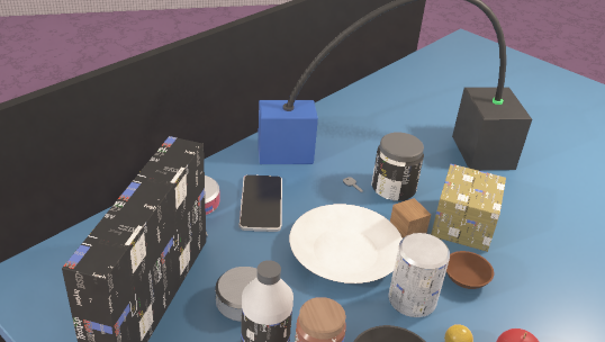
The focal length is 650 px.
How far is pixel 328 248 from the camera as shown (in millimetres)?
1081

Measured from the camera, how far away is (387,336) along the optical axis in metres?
0.920

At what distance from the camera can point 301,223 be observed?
1101mm

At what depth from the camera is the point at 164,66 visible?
126.1cm

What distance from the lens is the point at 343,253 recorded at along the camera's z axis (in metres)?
1.073

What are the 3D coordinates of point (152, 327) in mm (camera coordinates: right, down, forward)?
(-210, 220, 916)

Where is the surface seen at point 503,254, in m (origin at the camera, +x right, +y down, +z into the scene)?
(0.339, 0.142, 1.102)

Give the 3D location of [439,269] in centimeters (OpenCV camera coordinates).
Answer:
(19.2, 13.8, 91.8)

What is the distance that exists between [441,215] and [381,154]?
0.507 feet

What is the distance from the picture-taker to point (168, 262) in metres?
0.922

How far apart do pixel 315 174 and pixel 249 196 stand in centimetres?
14.8

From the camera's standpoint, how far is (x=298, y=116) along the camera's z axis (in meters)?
1.207

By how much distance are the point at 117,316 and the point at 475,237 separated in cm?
60.2

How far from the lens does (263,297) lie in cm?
81.4

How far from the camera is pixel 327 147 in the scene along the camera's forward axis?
1322 mm

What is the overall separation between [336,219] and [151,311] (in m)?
0.370
